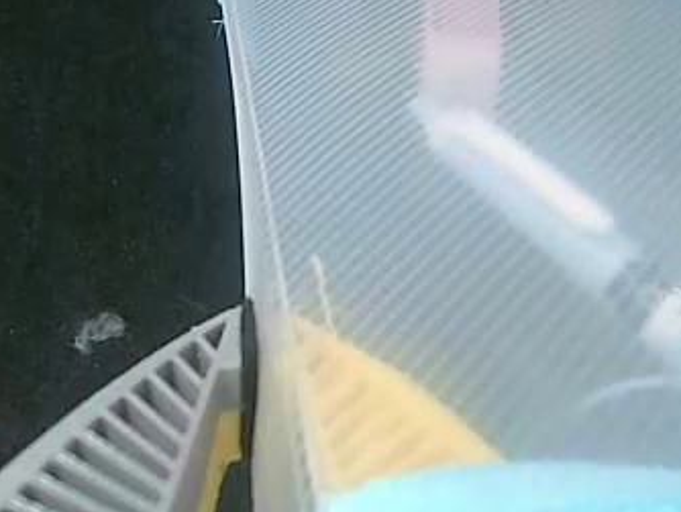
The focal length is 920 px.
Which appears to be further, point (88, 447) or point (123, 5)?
point (123, 5)

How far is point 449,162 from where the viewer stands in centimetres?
19.5

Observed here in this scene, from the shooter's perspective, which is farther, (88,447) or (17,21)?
(17,21)

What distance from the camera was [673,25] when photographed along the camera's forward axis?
211mm

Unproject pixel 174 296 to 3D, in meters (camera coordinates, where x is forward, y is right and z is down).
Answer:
(0.233, -0.042, 0.010)

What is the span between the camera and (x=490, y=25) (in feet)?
0.698

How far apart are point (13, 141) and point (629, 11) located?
154 mm

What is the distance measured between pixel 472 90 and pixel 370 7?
32mm

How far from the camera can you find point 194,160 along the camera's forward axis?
0.763 feet

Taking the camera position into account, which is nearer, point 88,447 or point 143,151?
point 88,447

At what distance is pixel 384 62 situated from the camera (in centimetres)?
20.9

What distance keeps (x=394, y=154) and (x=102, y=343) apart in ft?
0.299

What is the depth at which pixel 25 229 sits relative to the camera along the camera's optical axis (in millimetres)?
233

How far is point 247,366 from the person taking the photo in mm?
125

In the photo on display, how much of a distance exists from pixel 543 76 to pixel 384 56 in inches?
1.43

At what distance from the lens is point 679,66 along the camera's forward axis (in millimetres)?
206

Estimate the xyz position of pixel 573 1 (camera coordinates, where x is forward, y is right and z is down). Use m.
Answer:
(0.215, 0.055, -0.060)

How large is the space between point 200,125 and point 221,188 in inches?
0.66

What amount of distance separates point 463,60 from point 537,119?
0.022 metres

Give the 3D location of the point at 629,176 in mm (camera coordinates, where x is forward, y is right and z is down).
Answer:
(195, 61, -17)

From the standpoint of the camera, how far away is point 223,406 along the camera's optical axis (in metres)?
0.117
